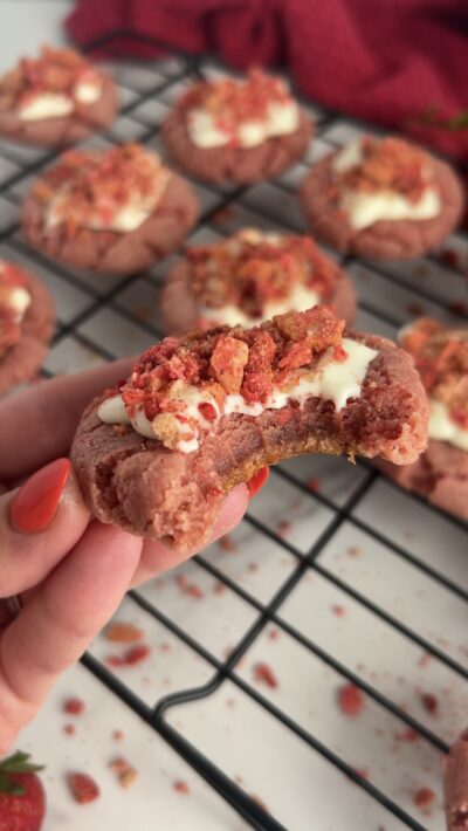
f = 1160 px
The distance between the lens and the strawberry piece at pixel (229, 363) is 21.2 cm.
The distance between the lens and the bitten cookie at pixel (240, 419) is 21.7 cm.
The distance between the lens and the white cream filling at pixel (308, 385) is 21.8 cm.
